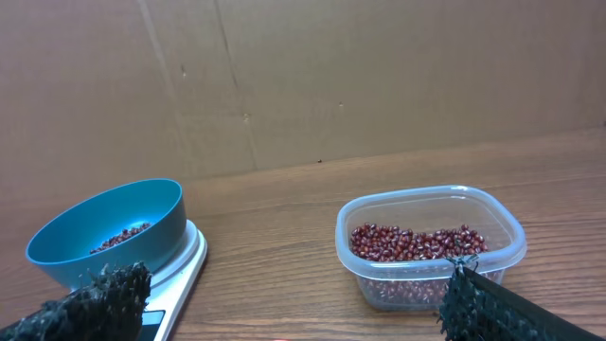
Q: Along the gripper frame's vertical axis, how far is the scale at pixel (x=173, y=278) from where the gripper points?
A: down: 19.4 centimetres
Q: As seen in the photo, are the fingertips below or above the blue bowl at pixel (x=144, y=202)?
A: below
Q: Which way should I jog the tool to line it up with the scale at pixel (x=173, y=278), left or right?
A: left
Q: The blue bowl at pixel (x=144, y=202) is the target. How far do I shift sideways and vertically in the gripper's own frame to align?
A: left: 22.6 centimetres, down: 15.4 centimetres
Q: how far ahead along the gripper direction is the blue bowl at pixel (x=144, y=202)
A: 30.6 centimetres
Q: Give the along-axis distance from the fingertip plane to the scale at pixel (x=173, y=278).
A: 19.9 centimetres
